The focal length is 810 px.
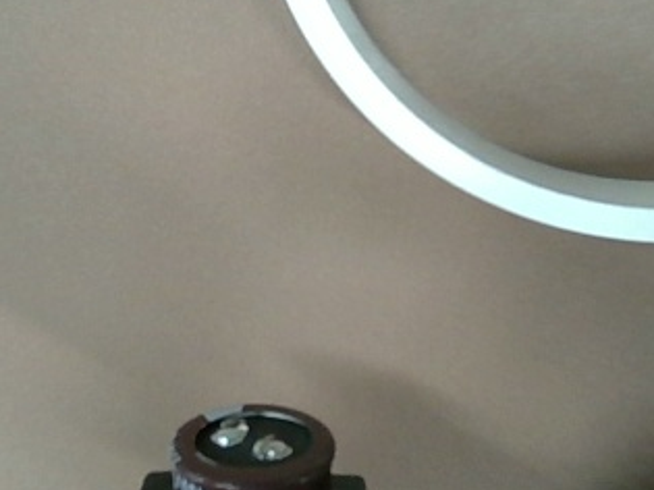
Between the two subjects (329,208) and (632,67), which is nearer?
(632,67)

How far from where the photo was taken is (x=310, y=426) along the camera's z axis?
0.503ft

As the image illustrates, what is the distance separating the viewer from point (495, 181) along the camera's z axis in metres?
0.167

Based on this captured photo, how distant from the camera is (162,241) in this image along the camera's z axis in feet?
0.692

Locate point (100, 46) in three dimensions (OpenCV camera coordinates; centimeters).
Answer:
(-5.7, -4.9, 19.9)

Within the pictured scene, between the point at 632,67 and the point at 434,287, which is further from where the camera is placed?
the point at 434,287

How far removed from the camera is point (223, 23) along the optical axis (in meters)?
0.191

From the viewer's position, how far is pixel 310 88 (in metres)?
0.191

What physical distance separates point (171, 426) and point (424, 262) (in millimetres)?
88

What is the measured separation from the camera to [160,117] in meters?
0.201

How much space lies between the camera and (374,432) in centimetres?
21.4

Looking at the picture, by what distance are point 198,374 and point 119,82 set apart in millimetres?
81

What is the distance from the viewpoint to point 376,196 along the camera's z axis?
0.640ft

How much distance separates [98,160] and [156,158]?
1.6 centimetres

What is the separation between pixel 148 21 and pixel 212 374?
9.4cm

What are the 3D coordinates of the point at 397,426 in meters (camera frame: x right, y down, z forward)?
(0.018, 0.048, 0.212)

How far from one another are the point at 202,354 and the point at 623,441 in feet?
0.361

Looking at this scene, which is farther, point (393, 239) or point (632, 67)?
point (393, 239)

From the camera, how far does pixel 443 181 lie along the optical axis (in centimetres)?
19.1

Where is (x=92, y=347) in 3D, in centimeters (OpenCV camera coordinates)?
(-6.6, 2.9, 22.5)

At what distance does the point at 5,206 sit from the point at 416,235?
0.112m
